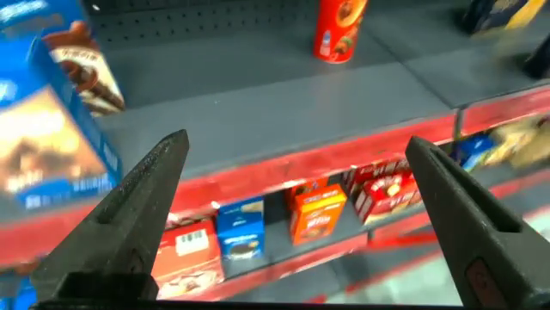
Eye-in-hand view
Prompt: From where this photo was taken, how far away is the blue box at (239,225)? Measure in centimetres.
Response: Estimated at 58.0 cm.

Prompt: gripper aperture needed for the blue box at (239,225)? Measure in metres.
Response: Roughly 0.090 m.

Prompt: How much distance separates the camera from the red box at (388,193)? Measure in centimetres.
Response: About 68.0 cm from the camera.

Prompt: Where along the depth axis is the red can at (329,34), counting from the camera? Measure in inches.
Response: The red can at (329,34) sits about 17.0 in away.

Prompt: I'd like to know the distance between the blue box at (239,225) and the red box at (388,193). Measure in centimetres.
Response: 36.1 cm or so.

